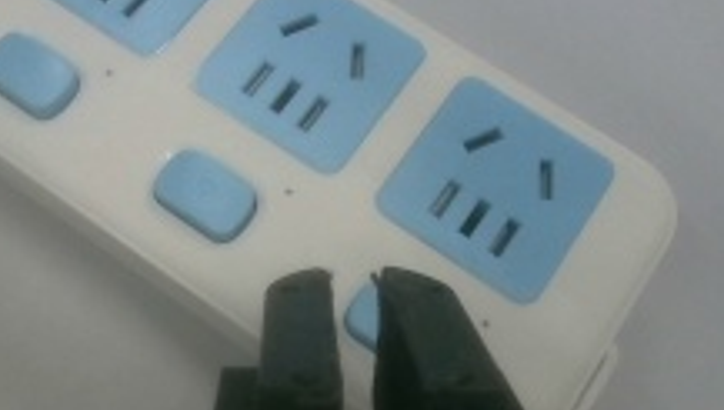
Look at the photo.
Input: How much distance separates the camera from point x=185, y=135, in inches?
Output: Roughly 5.3 in.
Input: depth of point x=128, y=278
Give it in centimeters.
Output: Roughly 15.3 cm.
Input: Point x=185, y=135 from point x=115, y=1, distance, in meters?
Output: Roughly 0.032 m.
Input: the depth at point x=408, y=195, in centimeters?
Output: Roughly 13.5 cm.
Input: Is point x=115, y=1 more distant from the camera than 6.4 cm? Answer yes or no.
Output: Yes.
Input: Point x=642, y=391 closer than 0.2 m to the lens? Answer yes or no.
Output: Yes.
